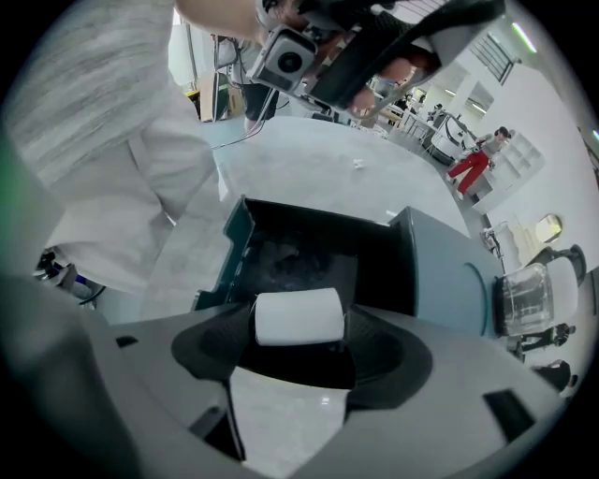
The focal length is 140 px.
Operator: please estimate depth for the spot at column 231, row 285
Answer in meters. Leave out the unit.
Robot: 0.130
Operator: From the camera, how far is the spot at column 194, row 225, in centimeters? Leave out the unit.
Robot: 18.7
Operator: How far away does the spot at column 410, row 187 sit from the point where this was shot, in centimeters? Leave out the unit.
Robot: 28.6
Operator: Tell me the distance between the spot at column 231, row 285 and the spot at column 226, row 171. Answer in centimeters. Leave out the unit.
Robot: 22.4
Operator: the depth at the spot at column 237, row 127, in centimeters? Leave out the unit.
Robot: 163.5
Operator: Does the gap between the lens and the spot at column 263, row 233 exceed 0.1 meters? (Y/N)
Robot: Y
